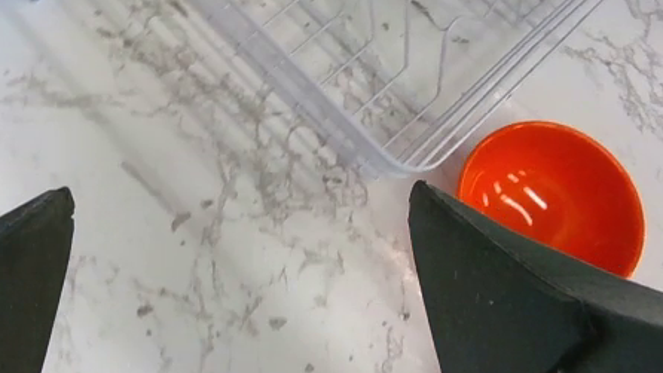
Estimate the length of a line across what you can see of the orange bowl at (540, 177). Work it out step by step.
Actual size ~ 10.6 cm
Edge pixels: (475, 148), (644, 225)
Apparent size = sqrt((644 - 475)**2 + (225 - 148)**2) = 186 px
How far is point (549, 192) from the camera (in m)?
0.378
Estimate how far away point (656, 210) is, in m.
0.402
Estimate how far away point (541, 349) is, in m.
0.082
